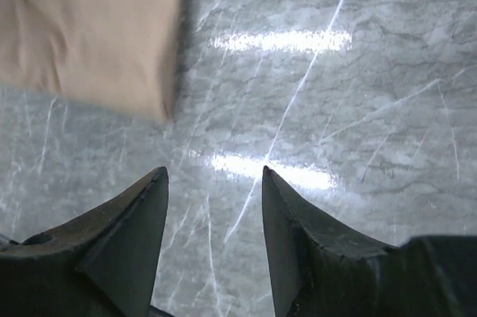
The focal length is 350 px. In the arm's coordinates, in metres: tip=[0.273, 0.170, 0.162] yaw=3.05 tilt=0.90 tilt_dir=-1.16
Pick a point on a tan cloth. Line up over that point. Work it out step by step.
Tan cloth: at (80, 22)
Spot straight below the gripper: (321, 136)
Error right in the picture ≈ -0.221 m
Error up in the picture ≈ 0.100 m
Picture right, in the arm's axes = (cos(yaw), sin(yaw)) = (cos(3.05), sin(3.05)) = (-0.996, 0.091)
Picture up, in the arm's axes = (-sin(yaw), cos(yaw)) = (-0.091, -0.996)
Move = error right · picture right + error up · picture up = -0.221 · (-0.996, 0.091) + 0.100 · (-0.091, -0.996) = (0.211, -0.120) m
Target = tip + move = (0.273, 0.170) + (0.211, -0.120) = (0.484, 0.050) m
Distance to move = √(0.211² + (-0.120)²) = 0.243 m
Already lined up (within 0.02 m)? 0.243 ≥ 0.02, so no
